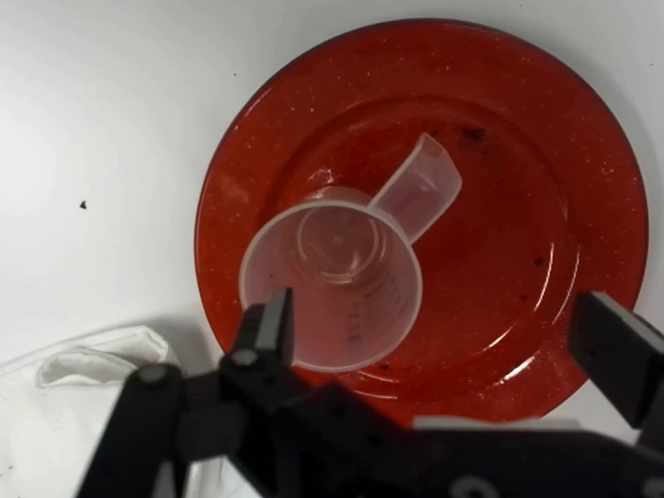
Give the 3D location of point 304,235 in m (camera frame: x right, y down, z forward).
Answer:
(-0.017, -0.008, 0.307)

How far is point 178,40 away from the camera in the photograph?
29.5 cm

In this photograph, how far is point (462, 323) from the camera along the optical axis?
31.8cm

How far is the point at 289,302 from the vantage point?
145 mm

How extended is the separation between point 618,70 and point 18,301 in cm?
40.1

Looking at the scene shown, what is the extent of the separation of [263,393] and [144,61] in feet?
0.848

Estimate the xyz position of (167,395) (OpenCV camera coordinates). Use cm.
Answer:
(-3.3, 2.9, 10.1)

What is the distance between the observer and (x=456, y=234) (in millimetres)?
304

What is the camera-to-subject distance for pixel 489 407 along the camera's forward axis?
31.9cm

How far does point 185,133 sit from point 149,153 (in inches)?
1.04

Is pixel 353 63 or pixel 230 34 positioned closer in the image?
pixel 353 63

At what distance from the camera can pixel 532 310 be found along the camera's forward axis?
1.018ft

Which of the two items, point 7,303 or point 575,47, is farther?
point 7,303

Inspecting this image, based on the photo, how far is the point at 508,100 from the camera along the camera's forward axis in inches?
10.55

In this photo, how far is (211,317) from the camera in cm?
30.2

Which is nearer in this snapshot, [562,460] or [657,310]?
[562,460]

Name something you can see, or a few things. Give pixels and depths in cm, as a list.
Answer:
- napkin (46,419): 35.2 cm

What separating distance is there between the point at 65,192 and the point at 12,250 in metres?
0.057
